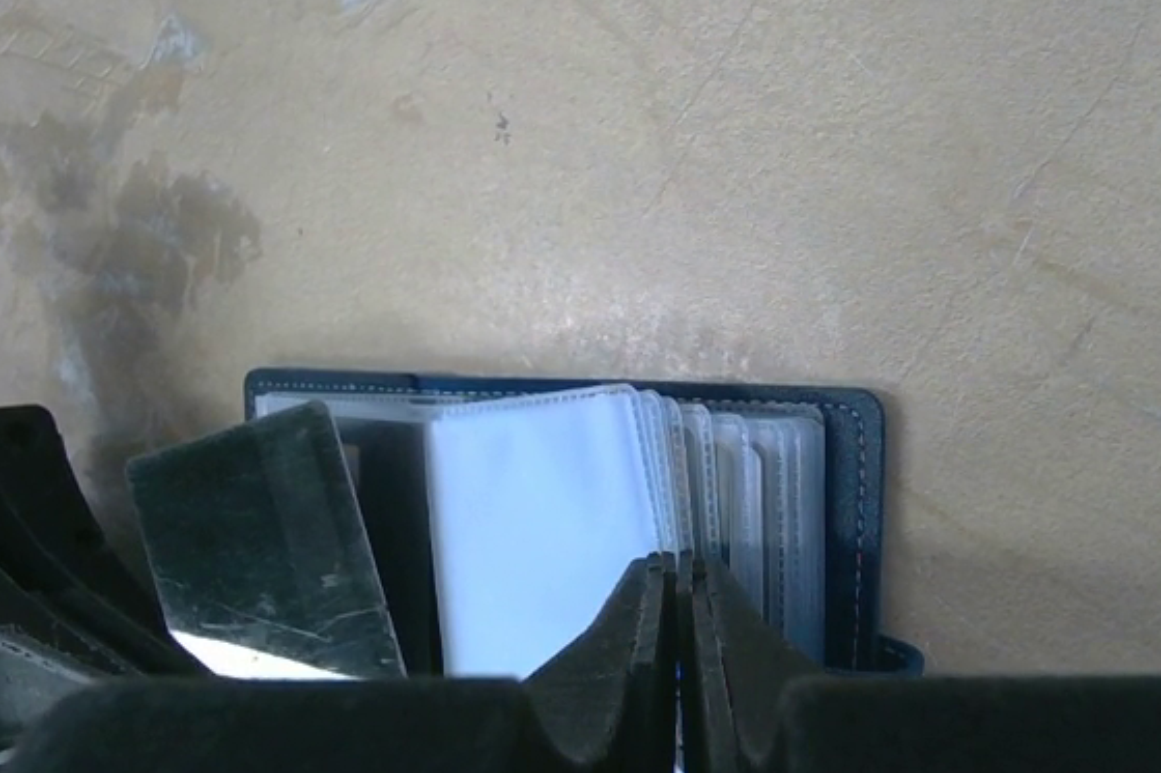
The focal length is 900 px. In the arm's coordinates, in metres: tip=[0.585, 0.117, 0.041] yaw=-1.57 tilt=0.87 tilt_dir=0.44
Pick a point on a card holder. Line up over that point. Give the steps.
Card holder: pixel (861, 649)
Going straight down, the gripper lands at: (738, 565)
Gap right in the picture ~ 0.024 m
Gap up in the picture ~ -0.013 m
Picture right, in the arm's axes = (cos(yaw), sin(yaw)) = (cos(-1.57), sin(-1.57)) = (0.001, -1.000)
Picture up, in the arm's axes = (-sin(yaw), cos(yaw)) = (1.000, 0.001)
Move = gap right * picture right + gap up * picture up = 0.024 * (0.001, -1.000) + (-0.013) * (1.000, 0.001) = (-0.013, -0.024) m
New position = tip + move = (0.585, 0.117) + (-0.013, -0.024) = (0.572, 0.093) m
Distance to move = sqrt((-0.013)**2 + (-0.024)**2) = 0.027 m
Lined up to begin with (within 0.02 m)? 0.027 >= 0.02, so no
